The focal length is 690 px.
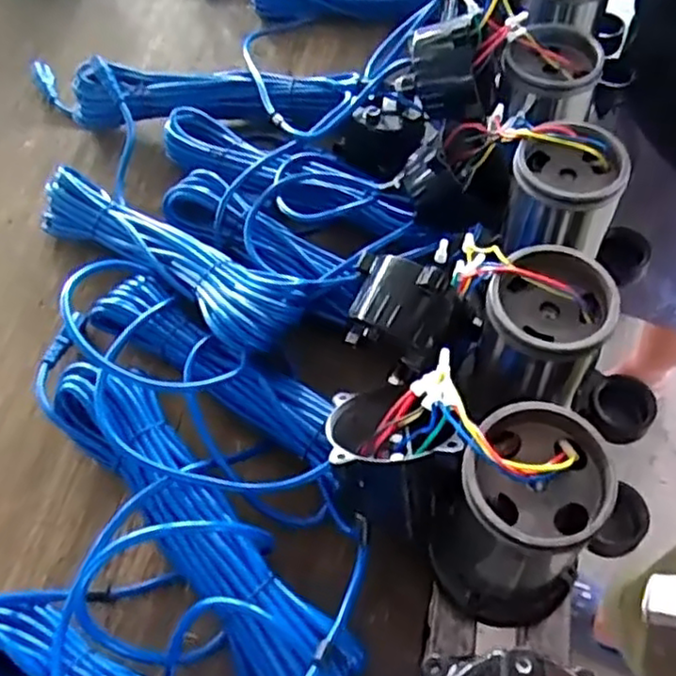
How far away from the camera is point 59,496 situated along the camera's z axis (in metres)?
0.63

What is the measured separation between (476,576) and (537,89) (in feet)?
1.36

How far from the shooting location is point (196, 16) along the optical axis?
0.98 metres

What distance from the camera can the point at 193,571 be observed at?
0.56 m

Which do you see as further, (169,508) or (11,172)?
(11,172)

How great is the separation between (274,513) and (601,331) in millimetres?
292

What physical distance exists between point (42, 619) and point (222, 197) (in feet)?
1.35

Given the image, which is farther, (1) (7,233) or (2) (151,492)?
(1) (7,233)

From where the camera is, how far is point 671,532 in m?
1.38

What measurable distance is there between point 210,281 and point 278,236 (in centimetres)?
10.1

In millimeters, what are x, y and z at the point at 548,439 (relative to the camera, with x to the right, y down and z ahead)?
(135, 65, 441)

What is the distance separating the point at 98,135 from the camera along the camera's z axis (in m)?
0.87

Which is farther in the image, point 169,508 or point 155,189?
point 155,189

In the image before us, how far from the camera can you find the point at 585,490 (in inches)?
16.51

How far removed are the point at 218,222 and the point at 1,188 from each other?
330 mm

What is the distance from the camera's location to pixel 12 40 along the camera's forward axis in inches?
38.33

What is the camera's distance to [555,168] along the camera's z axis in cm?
56.7

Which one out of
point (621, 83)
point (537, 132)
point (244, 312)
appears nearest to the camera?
point (537, 132)

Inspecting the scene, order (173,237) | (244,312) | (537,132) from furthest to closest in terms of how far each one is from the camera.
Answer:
(173,237) > (244,312) > (537,132)

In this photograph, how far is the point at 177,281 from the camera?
2.208 ft

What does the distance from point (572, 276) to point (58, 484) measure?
474mm

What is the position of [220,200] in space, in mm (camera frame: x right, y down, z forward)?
(-121, -143, 721)

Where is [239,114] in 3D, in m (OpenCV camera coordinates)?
(-0.116, -0.266, 0.820)
